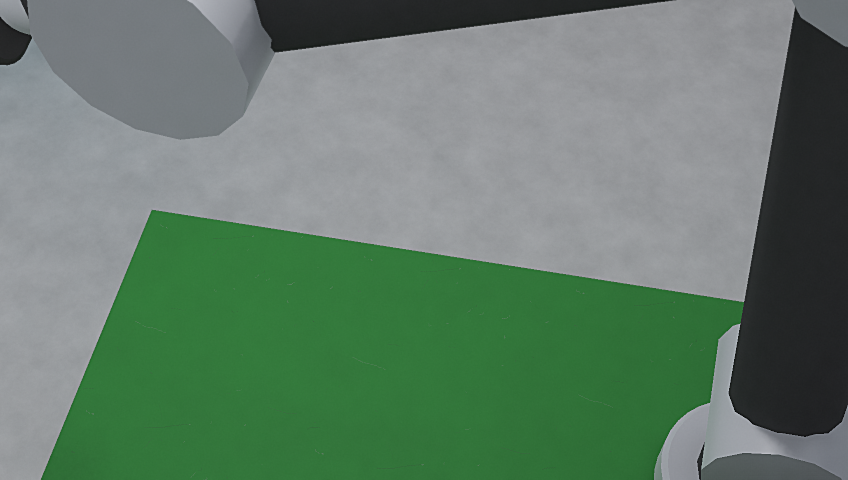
What's the depth to the spot at (x=641, y=0), in centimeters? Leave out the unit.
39.4

From the camera, how far is the spot at (x=575, y=56), in centimeters? Leave out the unit.
200.1

What's the depth to the spot at (x=181, y=83), in centimeters? Leave out the unit.
41.4

Is the spot at (x=124, y=87) farther from the camera than the spot at (x=731, y=447)? Yes or no?
no

Give me the range from the camera to the spot at (x=459, y=21). Give it in centimeters. Leave out the unit.
40.4

Distance of the spot at (x=699, y=439) from the lens, in centimeters? Leave out the unit.
76.5

Kindly provide the distance between the spot at (x=124, y=87) and the spot at (x=641, y=0). Give it in centimeters. Leave out the unit.
20.3

